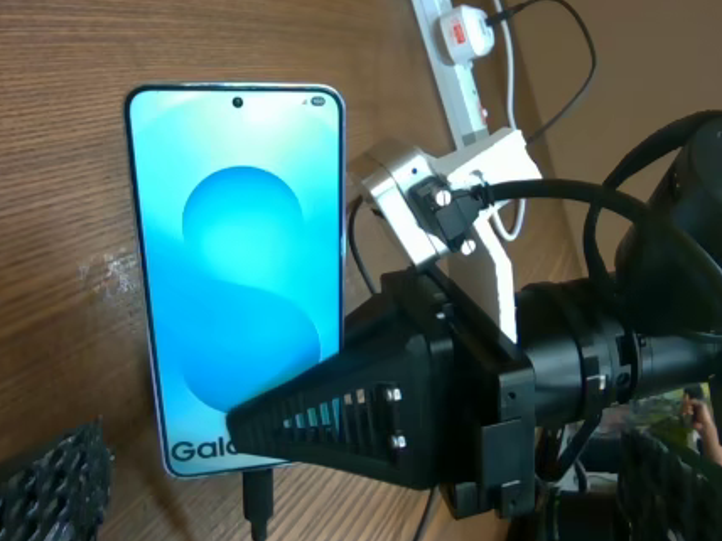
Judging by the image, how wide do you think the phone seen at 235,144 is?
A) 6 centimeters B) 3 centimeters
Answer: A
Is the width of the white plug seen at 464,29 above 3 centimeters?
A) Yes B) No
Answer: A
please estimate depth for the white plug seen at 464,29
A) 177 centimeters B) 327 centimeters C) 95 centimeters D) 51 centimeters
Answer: D
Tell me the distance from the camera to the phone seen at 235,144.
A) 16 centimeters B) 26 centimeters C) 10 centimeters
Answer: A
